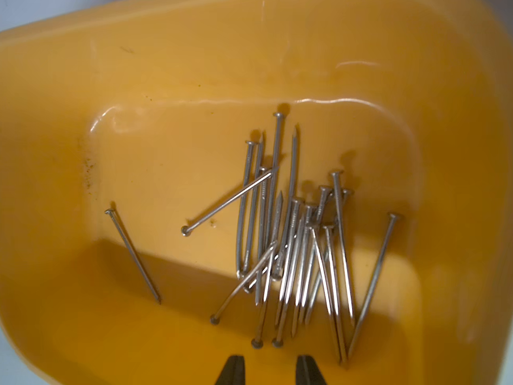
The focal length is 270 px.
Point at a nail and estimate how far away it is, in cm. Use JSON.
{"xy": [110, 212], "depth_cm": 19.3}
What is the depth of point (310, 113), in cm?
12.8
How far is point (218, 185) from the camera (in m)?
0.155
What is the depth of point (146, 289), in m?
0.193
